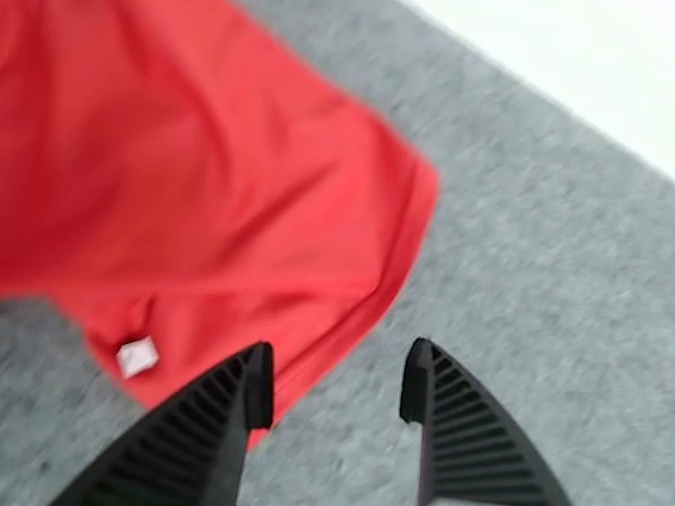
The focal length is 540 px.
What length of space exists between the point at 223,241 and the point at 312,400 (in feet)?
0.328

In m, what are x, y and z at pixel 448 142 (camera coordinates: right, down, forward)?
(0.077, -0.077, 0.376)

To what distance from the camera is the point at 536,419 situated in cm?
32.5

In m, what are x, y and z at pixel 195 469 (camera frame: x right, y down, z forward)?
(-0.023, 0.035, 0.088)

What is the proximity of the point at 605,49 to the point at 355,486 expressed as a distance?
0.326m

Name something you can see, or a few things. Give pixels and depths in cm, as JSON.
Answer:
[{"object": "white tag", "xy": [135, 356], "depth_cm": 26.8}]

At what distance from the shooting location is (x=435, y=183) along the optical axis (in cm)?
35.8

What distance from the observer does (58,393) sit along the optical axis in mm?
259

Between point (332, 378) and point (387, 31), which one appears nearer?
point (332, 378)

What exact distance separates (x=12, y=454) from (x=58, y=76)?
202mm

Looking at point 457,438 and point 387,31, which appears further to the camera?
point 387,31

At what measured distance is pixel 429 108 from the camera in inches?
15.03

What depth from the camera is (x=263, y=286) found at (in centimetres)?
29.5

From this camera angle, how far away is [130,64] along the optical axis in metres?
0.320

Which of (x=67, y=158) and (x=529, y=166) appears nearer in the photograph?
(x=67, y=158)

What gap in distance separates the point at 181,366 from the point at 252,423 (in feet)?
0.555

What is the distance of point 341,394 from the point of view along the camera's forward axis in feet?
0.975

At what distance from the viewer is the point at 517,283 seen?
353mm
